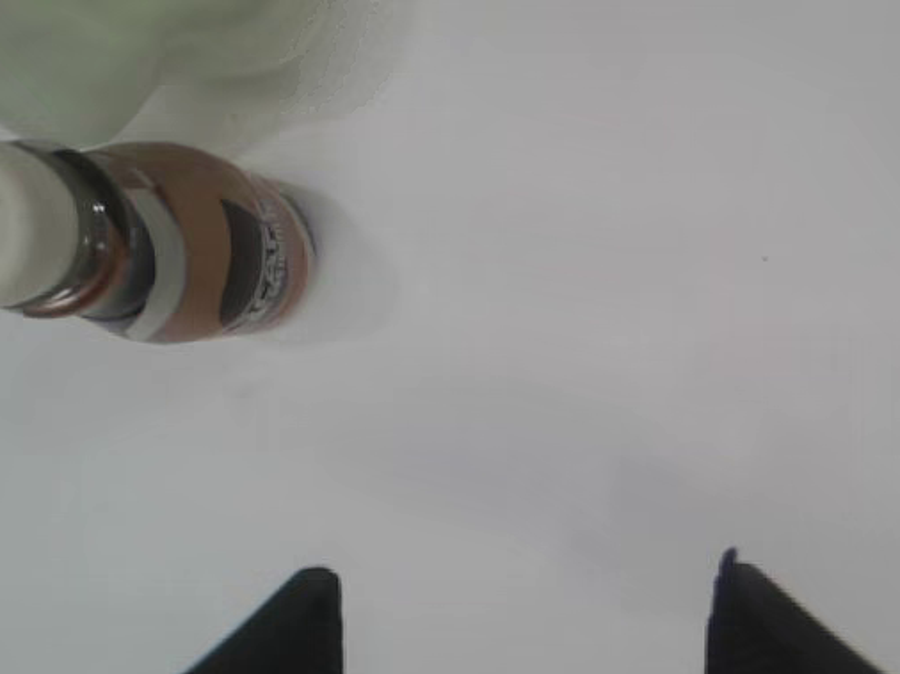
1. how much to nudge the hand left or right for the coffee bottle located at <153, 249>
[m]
Approximately 0.088 metres to the left.
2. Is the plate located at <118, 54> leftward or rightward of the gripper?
I'm going with left.
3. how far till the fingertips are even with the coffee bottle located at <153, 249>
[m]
0.109 metres ahead.
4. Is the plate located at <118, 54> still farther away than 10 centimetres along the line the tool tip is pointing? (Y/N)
Y
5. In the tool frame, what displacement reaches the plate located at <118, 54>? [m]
Go 0.141 metres to the left, 0.074 metres up and 0.234 metres forward.
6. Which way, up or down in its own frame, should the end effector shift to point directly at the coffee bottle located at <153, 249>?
It's up.
